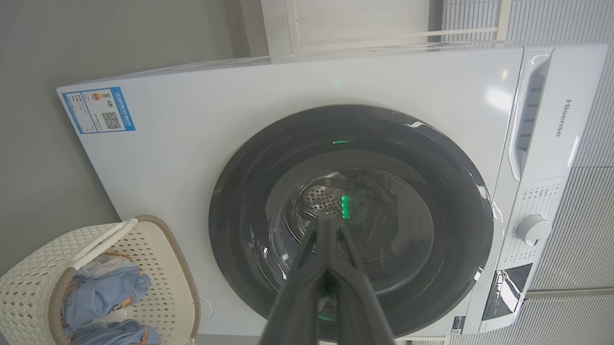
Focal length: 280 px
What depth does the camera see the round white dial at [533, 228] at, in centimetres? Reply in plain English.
The round white dial at [533, 228] appears at a camera distance of 49.1 cm.
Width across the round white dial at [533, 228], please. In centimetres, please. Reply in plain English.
The physical width of the round white dial at [533, 228] comes out to 5.3 cm.
